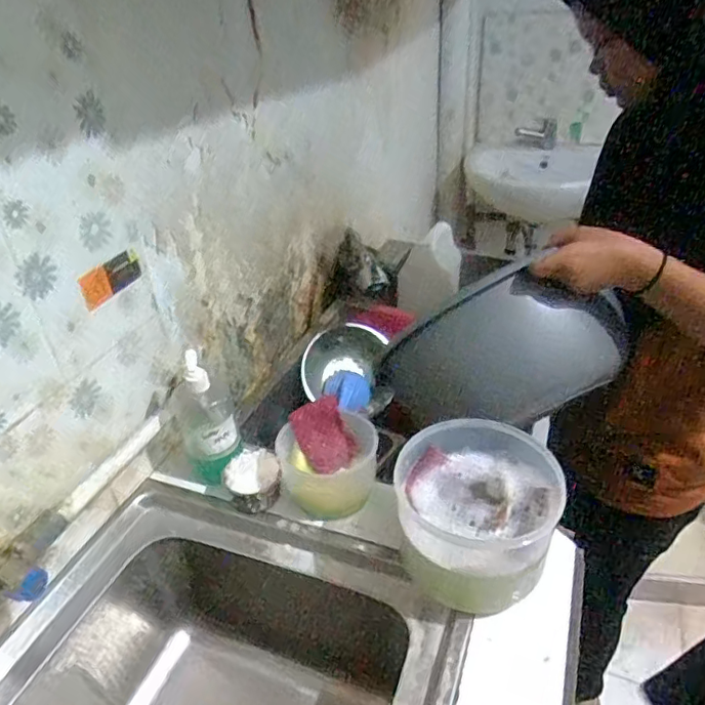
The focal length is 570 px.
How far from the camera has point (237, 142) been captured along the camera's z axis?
93.5cm

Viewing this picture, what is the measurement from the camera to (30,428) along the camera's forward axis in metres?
0.592

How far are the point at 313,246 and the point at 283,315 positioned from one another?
206mm

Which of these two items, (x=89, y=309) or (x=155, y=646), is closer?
(x=89, y=309)

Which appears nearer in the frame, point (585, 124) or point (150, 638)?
point (150, 638)

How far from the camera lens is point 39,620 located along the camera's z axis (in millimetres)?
630

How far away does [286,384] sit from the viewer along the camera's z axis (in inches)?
47.11

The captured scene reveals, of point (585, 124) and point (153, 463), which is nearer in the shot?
point (153, 463)

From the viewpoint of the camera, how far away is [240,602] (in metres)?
0.724

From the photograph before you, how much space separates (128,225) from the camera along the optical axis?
688mm

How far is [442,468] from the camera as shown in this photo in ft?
2.134

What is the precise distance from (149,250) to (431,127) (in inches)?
66.27

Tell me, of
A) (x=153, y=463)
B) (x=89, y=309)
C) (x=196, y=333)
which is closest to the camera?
(x=89, y=309)

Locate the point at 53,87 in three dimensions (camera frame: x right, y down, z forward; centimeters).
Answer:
(-29.2, -25.9, 55.9)

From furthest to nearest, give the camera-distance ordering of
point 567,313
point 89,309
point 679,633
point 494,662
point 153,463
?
point 679,633, point 153,463, point 567,313, point 89,309, point 494,662

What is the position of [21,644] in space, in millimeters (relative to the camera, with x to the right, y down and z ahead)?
(-355, 312, 611)

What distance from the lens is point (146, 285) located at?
0.730m

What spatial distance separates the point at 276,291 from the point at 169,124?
424 millimetres

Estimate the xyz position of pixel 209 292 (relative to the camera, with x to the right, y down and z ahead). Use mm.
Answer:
(-229, -96, 914)

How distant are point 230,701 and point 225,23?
3.133 ft

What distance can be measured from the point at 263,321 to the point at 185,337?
0.255 m

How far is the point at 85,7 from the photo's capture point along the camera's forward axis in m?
0.577

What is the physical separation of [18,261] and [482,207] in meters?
2.021
